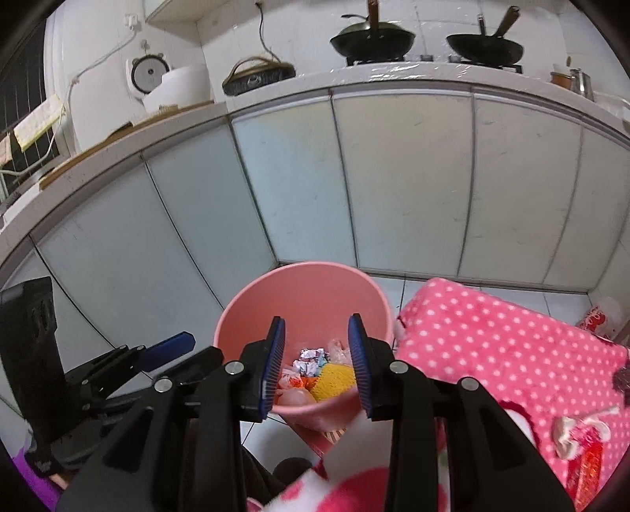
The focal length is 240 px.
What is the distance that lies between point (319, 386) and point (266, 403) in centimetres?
35.8

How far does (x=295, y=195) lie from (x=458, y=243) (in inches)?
23.36

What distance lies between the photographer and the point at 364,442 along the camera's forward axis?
0.163 meters

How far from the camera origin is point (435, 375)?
0.196 metres

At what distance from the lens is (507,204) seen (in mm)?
556

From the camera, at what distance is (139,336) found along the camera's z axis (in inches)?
19.60

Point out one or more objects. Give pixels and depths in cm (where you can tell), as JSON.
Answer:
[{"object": "pink dotted blanket", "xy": [504, 351], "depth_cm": 18.6}, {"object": "yellow foam net", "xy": [335, 378]}]

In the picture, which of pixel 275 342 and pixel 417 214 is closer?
pixel 275 342

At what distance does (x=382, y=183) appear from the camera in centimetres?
69.6

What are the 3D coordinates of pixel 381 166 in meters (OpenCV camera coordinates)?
(0.195, -0.272, 0.662)

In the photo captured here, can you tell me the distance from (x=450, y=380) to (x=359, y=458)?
0.112 meters

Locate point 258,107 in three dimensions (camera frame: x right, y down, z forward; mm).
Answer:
(-186, -492, 661)

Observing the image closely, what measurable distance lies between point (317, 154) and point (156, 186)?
48.5 cm

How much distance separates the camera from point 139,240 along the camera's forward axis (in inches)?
19.60

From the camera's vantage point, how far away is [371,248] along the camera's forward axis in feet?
2.864

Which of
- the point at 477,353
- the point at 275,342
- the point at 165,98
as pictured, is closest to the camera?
the point at 275,342

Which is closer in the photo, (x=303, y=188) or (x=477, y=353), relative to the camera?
(x=477, y=353)

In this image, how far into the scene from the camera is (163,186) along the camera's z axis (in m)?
0.543
